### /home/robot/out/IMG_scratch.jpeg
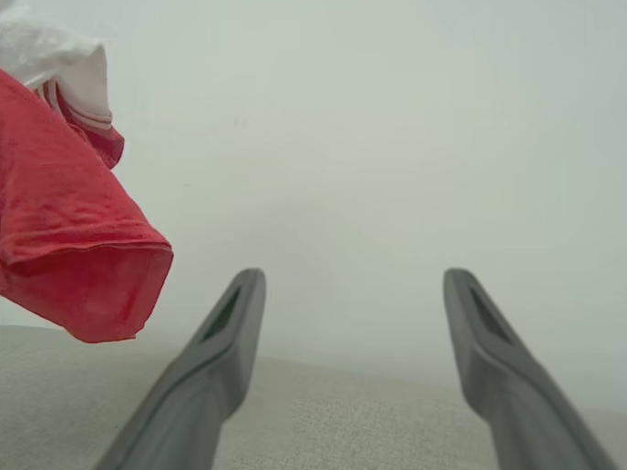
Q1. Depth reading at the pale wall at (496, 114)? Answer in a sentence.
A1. Looking through the camera, the pale wall at (496, 114) is about 50.0 cm away.

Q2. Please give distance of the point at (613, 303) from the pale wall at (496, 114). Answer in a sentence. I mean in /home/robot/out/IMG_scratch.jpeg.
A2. The estimated distance from the pale wall at (496, 114) to the point at (613, 303) is 26.6 cm.

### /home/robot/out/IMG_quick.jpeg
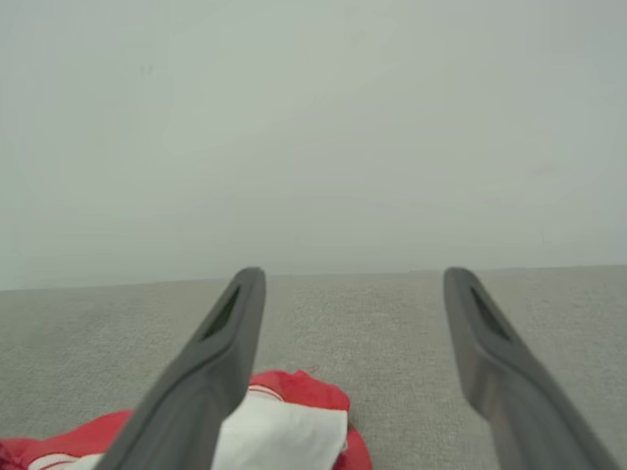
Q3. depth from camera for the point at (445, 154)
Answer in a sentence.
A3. The photo places the point at (445, 154) at a depth of 60.6 cm.

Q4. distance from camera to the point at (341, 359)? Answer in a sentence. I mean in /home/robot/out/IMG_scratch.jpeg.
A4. The estimated depth of the point at (341, 359) from the camera is 63.9 cm.

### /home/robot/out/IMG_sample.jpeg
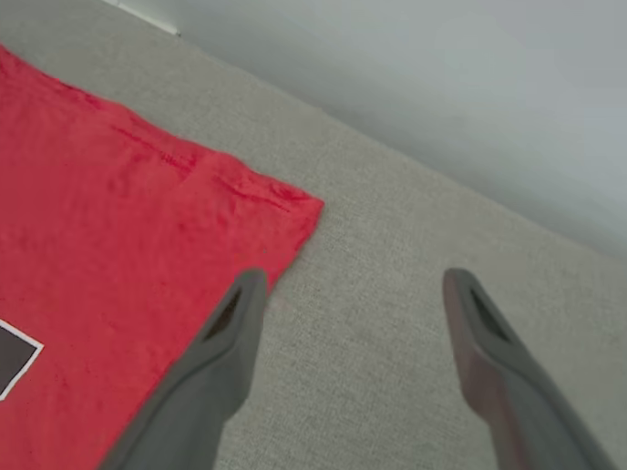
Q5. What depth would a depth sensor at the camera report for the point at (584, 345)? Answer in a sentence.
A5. The camera sees the point at (584, 345) at a depth of 28.7 cm.

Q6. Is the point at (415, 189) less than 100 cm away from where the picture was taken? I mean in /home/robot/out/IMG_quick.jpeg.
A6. yes

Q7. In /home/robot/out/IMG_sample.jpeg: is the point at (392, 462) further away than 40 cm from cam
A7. no

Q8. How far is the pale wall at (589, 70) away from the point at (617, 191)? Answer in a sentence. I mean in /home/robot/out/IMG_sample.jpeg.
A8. The real-world distance between the pale wall at (589, 70) and the point at (617, 191) is approximately 14.7 cm.

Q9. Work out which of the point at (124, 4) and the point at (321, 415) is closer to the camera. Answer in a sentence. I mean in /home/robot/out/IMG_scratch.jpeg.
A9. Weighing the point at (124, 4) against the point at (321, 415) for camera distance, the nearer is the point at (321, 415).

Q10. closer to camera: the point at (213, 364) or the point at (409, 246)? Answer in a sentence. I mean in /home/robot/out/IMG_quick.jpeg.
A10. Of the point at (213, 364) and the point at (409, 246), the camera is closer to the point at (213, 364).

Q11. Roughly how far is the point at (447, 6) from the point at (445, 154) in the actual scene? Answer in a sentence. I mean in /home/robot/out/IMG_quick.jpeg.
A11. The estimated distance from the point at (445, 154) to the point at (447, 6) is 18.2 cm.

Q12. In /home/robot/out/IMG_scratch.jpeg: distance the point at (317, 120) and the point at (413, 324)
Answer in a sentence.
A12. The direct distance between the point at (317, 120) and the point at (413, 324) works out to 29.9 cm.

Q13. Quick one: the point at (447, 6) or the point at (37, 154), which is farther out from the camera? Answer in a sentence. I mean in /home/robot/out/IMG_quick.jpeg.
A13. As for the point at (37, 154) and the point at (447, 6), the farther away is the point at (37, 154).

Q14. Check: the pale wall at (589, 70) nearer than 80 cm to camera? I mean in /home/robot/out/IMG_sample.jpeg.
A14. yes

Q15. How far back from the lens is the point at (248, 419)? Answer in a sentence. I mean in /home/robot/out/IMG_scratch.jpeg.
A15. The photo places the point at (248, 419) at a depth of 37.2 cm.

